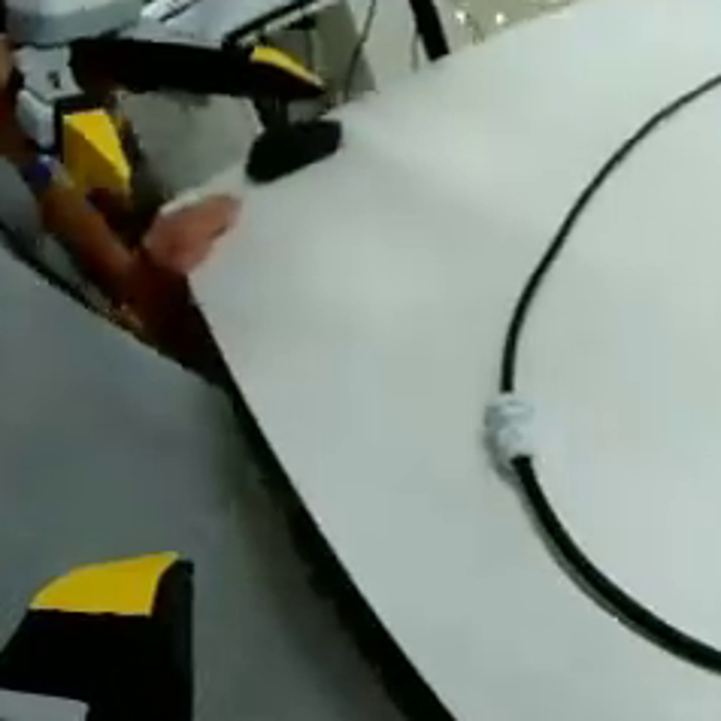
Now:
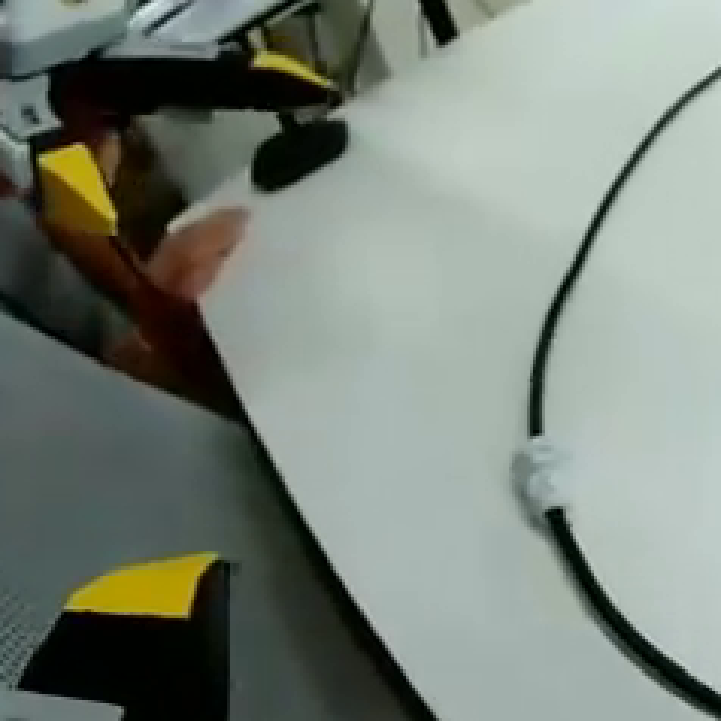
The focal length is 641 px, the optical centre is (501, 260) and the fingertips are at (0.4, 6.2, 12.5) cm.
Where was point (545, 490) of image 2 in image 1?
[512, 440]
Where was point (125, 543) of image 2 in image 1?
[107, 510]
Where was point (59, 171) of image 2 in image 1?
[82, 130]
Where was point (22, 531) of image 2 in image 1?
[9, 490]
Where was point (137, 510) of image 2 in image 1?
[125, 470]
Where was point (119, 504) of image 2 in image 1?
[112, 457]
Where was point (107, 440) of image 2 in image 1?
[100, 398]
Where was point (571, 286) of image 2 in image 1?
[544, 273]
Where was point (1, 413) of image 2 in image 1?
out of view
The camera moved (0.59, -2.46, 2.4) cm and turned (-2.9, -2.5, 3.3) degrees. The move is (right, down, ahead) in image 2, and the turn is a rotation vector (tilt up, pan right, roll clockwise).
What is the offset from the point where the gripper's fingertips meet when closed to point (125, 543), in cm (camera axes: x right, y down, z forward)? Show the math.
Same point in image 1: (107, 510)
Lens distortion: too large to triangulate
Estimated depth: about 22.7 cm
Right of the camera: about -16.6 cm
Down from the camera: about 12.5 cm
Offset = (right, down, depth) - fingertips = (-16.6, 12.5, 22.7) - (0.4, 6.2, 12.5) = (-17.0, 6.3, 10.2) cm
Between the fingers? no
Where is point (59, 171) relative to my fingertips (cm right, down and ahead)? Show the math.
Same point in image 1: (82, 130)
Lens distortion: too large to triangulate
Estimated depth: about 20.3 cm
Right of the camera: about -17.1 cm
Down from the camera: about -3.4 cm
Offset = (right, down, depth) - fingertips = (-17.1, -3.4, 20.3) - (0.4, 6.2, 12.5) = (-17.5, -9.6, 7.8) cm
Between the fingers? no
